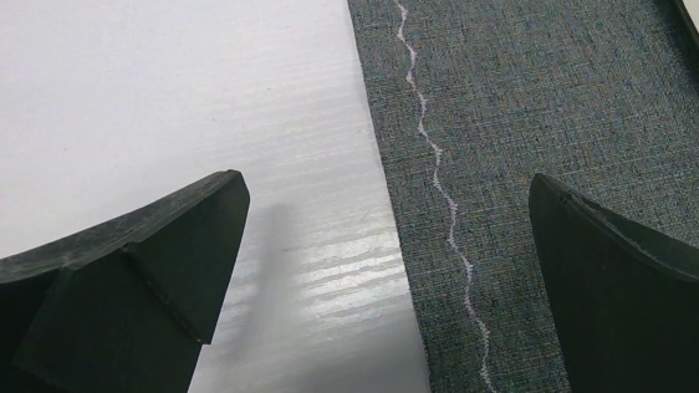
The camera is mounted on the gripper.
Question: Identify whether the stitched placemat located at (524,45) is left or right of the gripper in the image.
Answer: Right.

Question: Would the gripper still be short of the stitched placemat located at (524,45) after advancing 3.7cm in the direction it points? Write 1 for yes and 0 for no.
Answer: 1

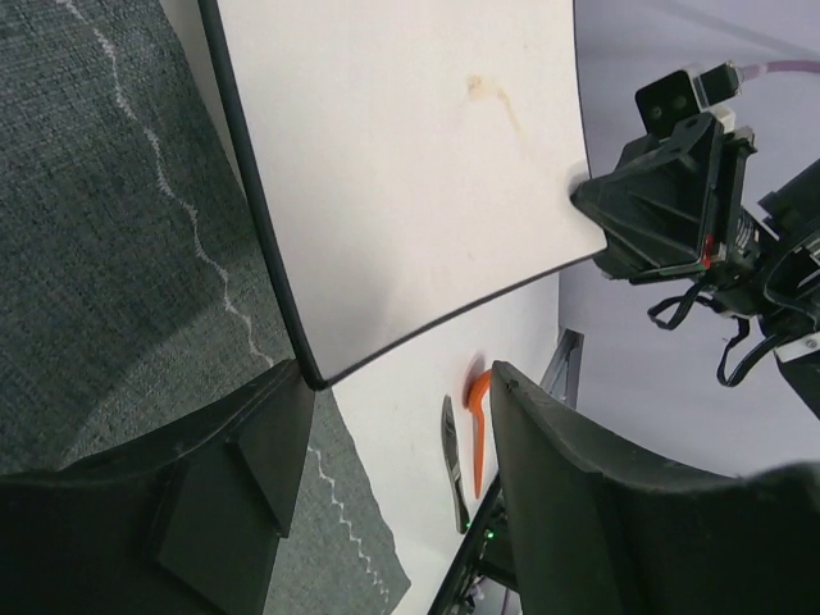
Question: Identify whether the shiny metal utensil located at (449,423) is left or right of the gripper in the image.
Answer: Right.

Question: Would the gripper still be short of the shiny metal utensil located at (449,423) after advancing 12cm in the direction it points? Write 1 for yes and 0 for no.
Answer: 0

